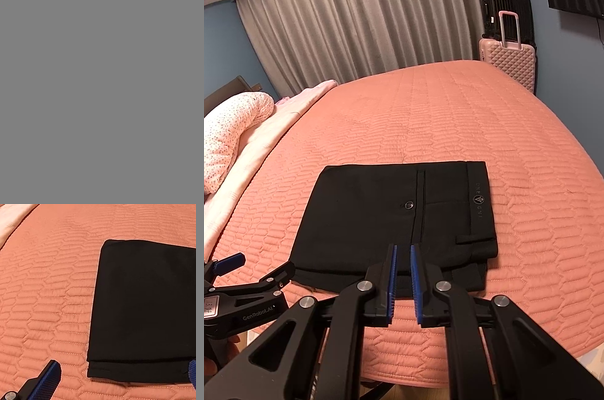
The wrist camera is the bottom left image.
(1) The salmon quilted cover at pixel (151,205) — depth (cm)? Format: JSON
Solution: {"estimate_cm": 47.0}
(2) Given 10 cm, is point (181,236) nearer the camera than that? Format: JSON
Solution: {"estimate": false}
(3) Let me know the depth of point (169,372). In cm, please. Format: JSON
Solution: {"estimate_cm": 19.0}
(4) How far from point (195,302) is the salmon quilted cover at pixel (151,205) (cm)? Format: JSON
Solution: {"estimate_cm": 41.7}
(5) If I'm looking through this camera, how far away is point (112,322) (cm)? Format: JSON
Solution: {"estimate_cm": 23.5}
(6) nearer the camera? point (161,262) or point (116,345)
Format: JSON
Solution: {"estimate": "point (116,345)"}
